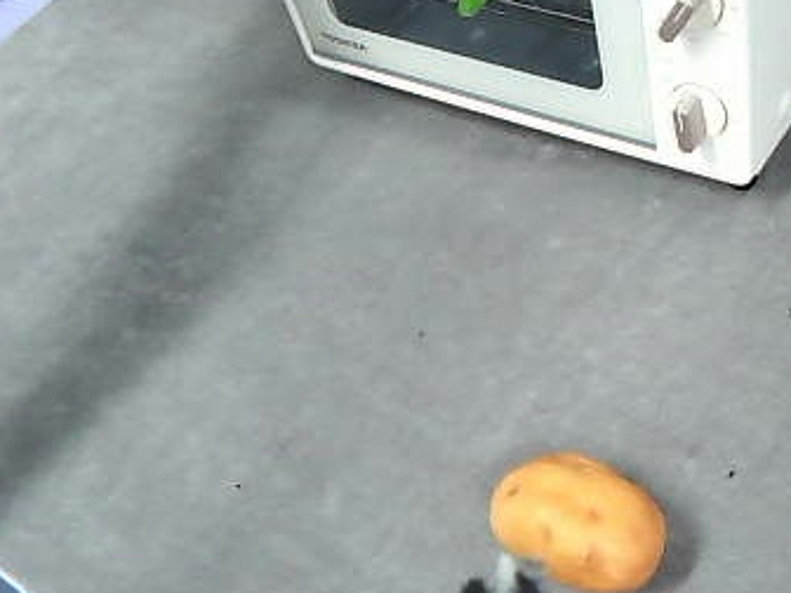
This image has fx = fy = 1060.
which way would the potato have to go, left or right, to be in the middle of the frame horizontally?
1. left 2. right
1
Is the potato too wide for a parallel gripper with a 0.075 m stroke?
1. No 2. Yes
1
